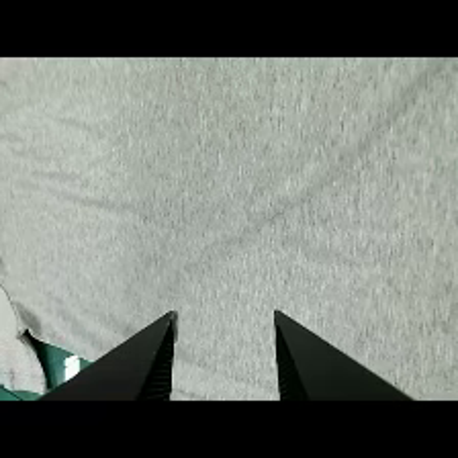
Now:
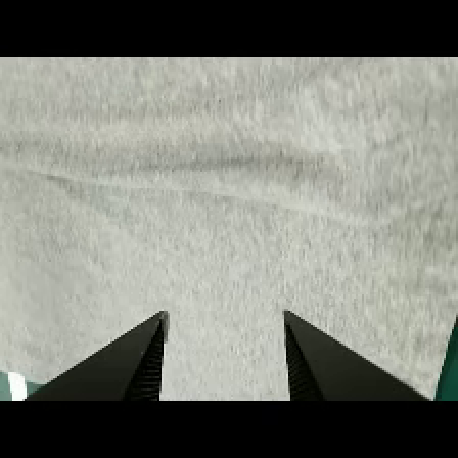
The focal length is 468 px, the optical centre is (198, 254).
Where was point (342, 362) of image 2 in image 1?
on the gripper
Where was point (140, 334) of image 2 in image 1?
on the gripper
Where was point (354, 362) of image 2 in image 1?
on the gripper
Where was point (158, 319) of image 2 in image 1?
on the gripper
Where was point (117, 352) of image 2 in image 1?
on the gripper
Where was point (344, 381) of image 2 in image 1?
on the gripper
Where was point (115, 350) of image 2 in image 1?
on the gripper
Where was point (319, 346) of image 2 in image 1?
on the gripper
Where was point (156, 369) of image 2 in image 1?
on the gripper
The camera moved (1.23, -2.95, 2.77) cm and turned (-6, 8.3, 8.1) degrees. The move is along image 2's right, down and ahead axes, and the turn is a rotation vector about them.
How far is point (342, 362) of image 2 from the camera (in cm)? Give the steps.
Same point in image 1: it moves with the camera, so can't triangulate
Depth ≈ 12.1 cm
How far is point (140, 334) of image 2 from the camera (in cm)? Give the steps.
Same point in image 1: it moves with the camera, so can't triangulate
Depth ≈ 14.4 cm
